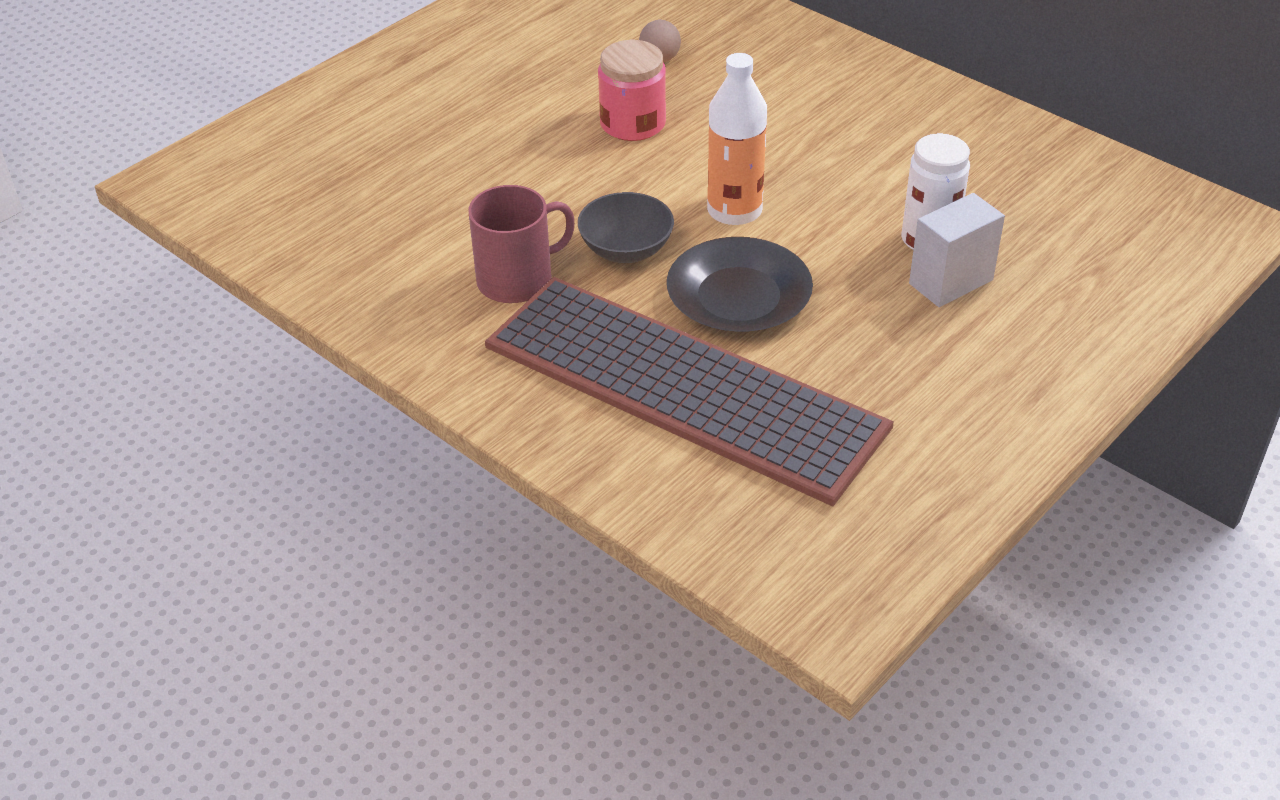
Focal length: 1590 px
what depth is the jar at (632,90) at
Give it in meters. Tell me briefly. 1.97 m, roughly.
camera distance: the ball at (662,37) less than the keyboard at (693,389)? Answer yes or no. no
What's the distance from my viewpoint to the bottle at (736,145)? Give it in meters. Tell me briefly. Maybe 1.83 m.
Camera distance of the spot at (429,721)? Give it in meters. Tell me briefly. 2.21 m, roughly.
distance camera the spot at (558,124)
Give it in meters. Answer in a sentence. I'd say 2.06 m.
